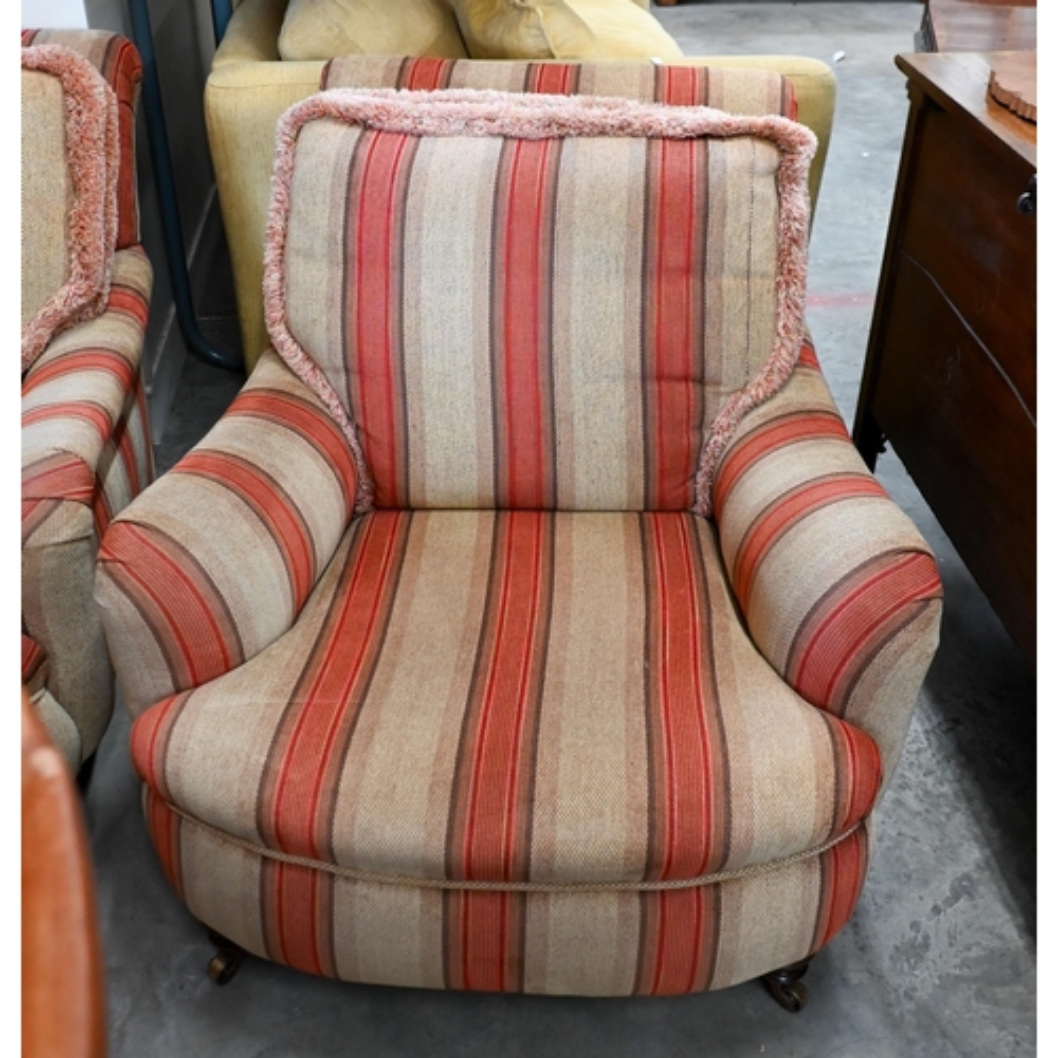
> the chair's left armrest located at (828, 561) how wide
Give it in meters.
0.17 m.
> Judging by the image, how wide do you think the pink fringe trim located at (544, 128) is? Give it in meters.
0.54 m.
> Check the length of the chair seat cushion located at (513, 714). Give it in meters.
0.64 m.
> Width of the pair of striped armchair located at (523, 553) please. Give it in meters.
0.77 m.
